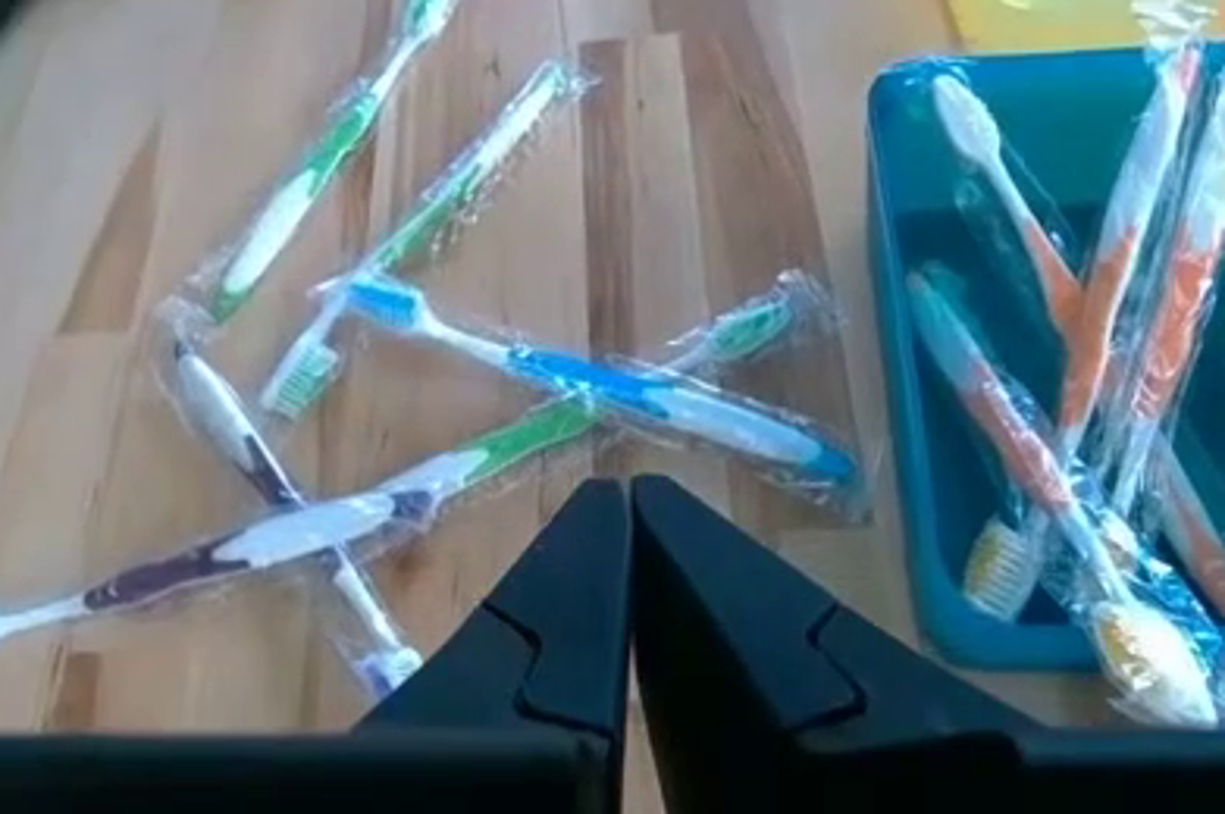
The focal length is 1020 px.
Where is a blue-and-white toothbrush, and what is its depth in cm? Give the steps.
Pixel: (643, 396)
Endpoints: (347, 281), (858, 473)
Span in pixels = √((858 - 347)² + (473 - 281)²) = 546 px
Actual span ≈ 18.6 cm
Depth = focal length × actual span / span in pixels = 1020 × 18.6 / 546 = 34.7 cm
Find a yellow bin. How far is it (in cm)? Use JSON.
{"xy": [1035, 4], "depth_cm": 35.5}
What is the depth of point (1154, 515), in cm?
27.6
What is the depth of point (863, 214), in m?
0.38
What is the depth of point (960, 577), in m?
0.29
